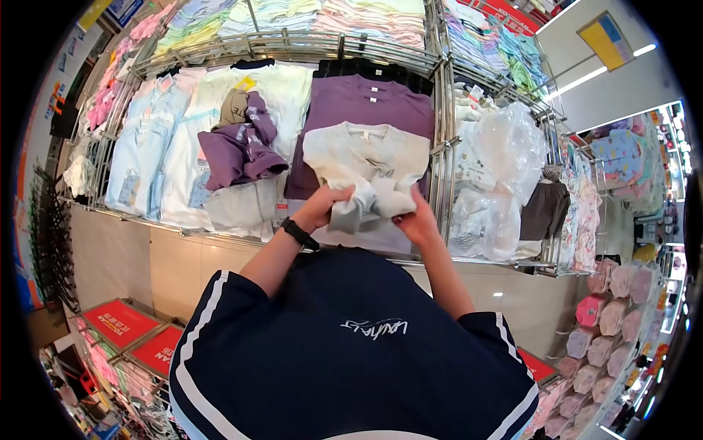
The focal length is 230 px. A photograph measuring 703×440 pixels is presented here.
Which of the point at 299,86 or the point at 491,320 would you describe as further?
the point at 299,86

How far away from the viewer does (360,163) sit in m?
0.688

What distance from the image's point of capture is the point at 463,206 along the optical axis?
0.664 metres

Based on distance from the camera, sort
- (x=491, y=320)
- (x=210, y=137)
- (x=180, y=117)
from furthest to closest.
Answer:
(x=180, y=117) > (x=210, y=137) > (x=491, y=320)

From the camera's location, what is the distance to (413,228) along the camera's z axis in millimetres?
484

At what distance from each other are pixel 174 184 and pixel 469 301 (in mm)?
990

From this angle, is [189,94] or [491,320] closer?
[491,320]

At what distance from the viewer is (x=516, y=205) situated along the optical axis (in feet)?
2.177

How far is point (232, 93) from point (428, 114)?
0.683m

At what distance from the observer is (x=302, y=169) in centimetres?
68.8

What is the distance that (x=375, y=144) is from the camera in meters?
0.707

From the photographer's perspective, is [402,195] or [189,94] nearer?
[402,195]

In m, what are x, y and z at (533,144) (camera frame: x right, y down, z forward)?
(0.664, -0.304, 0.626)

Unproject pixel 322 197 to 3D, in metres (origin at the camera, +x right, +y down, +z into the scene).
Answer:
(-0.071, -0.051, 0.418)

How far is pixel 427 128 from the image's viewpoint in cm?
72.0

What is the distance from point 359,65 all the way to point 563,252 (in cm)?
130.2

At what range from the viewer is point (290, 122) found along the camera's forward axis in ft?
2.225

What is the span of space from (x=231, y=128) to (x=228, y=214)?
25.9cm

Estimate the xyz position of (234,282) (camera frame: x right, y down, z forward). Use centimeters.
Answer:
(-21.9, 10.2, 33.8)

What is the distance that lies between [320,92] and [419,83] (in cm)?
38.6

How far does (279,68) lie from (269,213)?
579 millimetres

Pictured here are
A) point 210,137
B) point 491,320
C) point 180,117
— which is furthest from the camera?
point 180,117

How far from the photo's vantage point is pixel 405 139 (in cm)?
70.3
